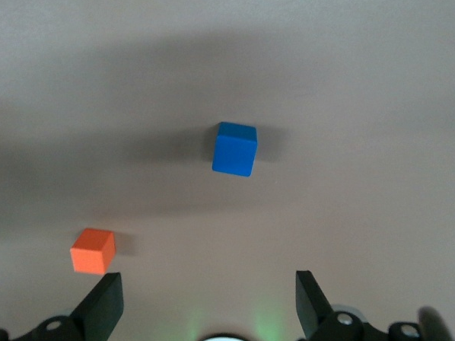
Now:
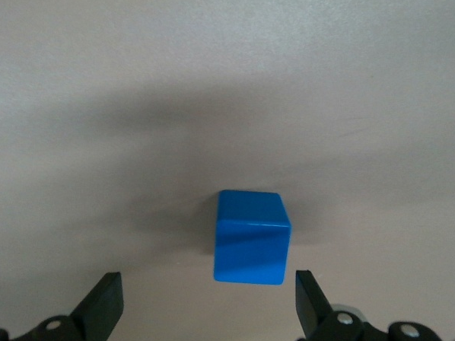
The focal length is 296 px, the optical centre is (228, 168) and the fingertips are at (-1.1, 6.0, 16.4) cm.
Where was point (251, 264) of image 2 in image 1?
[233, 162]
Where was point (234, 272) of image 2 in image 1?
[224, 166]
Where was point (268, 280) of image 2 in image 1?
[242, 173]
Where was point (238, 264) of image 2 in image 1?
[226, 161]
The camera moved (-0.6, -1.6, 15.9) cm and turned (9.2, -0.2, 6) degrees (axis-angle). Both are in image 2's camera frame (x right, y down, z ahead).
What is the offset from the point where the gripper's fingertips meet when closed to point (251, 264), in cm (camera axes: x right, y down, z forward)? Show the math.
Match in image 1: (233, 162)
Lens distortion: small
Without the rotation = (233, 162) rotated by (-9.2, 0.2, -6) degrees = (236, 209)
Parallax in y = 209 - 264 = -55 px
Pixels from centre = 209 - 168 = 41 px
Depth = (focal length × move down - pixels from centre × move ahead) / parallax = (296 × (-1.6) - 41 × 15.9) / (-55) = (-473.6 - 651.9) / (-55) = -1125.5 / (-55) = 20.5 cm
Right of the camera = (x - centre x) × depth / focal length = (251 - 228) × 20.5 / 296 = 1.6 cm
Down from the camera = (y - centre y) × depth / focal length = (264 - 168) × 20.5 / 296 = 6.6 cm
Offset = (right, down, depth) - fingertips = (1.6, 6.6, 20.5) - (-1.1, 6.0, 16.4) = (2.7, 0.6, 4.1) cm
Would closing now pinch that exact spot? no
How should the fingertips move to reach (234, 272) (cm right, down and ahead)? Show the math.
Match in image 1: (224, 166)
Lens distortion: small
Without the rotation = (224, 166) rotated by (-9.2, 0.2, -6) degrees = (227, 214)
Parallax in y = 214 - 272 = -58 px
Pixels from centre = 214 - 168 = 46 px
Depth = (focal length × move down - pixels from centre × move ahead) / parallax = (296 × (-1.6) - 46 × 15.9) / (-58) = (-473.6 - 731.4) / (-58) = -1205 / (-58) = 20.8 cm
Right of the camera = (x - centre x) × depth / focal length = (234 - 228) × 20.8 / 296 = 0.4 cm
Down from the camera = (y - centre y) × depth / focal length = (272 - 168) × 20.8 / 296 = 7.3 cm
Offset = (right, down, depth) - fingertips = (0.4, 7.3, 20.8) - (-1.1, 6.0, 16.4) = (1.5, 1.3, 4.4) cm
Would closing now pinch that exact spot? no
